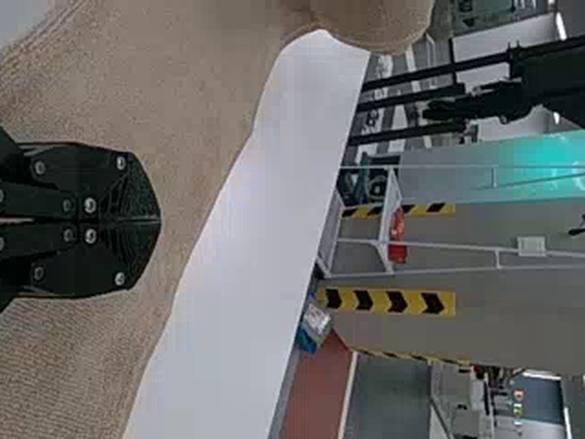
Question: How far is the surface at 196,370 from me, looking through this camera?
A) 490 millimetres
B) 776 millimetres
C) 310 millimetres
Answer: C) 310 millimetres

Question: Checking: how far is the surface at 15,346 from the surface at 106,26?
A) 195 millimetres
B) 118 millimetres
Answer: A) 195 millimetres

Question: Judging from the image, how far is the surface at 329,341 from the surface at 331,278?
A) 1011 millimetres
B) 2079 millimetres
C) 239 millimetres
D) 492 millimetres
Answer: D) 492 millimetres

